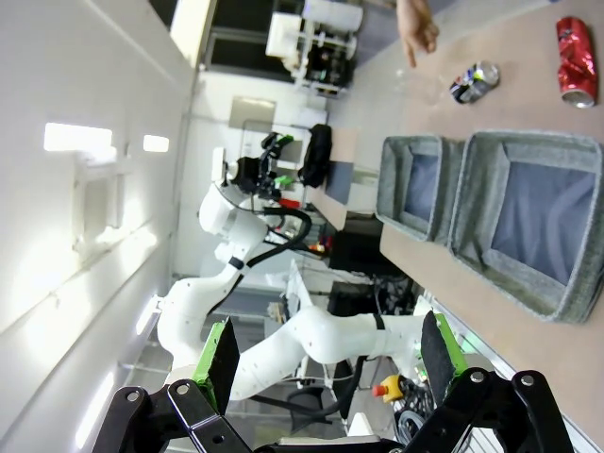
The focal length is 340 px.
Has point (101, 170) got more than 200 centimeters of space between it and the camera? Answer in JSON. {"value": true}
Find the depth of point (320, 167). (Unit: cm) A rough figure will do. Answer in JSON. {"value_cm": 233}
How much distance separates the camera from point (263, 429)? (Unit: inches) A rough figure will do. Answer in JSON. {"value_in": 133}
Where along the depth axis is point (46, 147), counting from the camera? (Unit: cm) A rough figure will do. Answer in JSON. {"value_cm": 185}
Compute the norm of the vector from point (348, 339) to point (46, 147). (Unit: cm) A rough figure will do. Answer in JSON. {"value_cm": 228}
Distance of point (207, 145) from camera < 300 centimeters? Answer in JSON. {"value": false}
